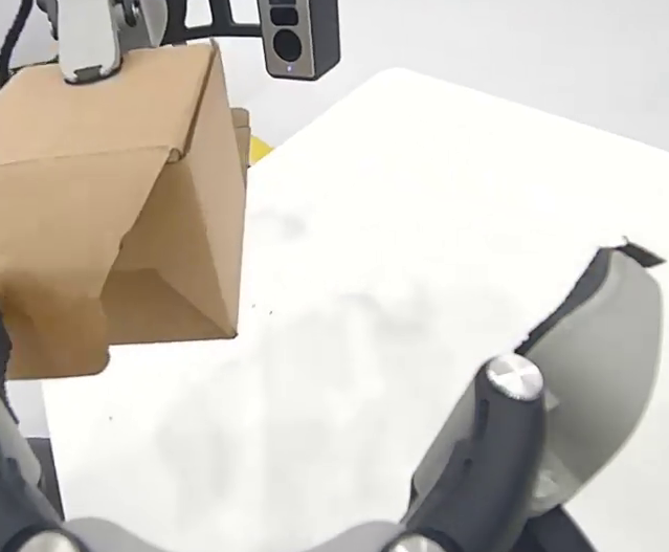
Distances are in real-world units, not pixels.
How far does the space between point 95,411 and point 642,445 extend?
45.0 cm

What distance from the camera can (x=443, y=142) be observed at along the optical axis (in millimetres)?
547

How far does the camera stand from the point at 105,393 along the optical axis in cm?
48.9

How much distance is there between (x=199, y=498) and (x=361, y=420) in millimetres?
142

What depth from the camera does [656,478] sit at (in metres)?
0.323

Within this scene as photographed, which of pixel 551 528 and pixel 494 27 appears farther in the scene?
pixel 494 27

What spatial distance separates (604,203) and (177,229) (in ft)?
1.344

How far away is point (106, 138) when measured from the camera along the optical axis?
0.141m

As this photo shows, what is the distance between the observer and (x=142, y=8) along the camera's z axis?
0.217 m

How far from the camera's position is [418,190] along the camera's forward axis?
0.520 meters

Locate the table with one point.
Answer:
[490, 201]

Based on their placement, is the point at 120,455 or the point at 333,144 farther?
the point at 333,144

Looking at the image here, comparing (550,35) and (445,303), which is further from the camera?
(550,35)

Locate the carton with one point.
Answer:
[75,190]

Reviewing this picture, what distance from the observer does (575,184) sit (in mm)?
472

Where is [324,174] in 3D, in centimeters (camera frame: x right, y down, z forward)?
(-1.5, -12.0, 57.7)

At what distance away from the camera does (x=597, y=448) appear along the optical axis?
0.287 feet

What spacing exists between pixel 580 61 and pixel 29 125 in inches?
61.72

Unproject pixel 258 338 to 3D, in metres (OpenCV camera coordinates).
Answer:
(-0.074, 0.057, 0.472)
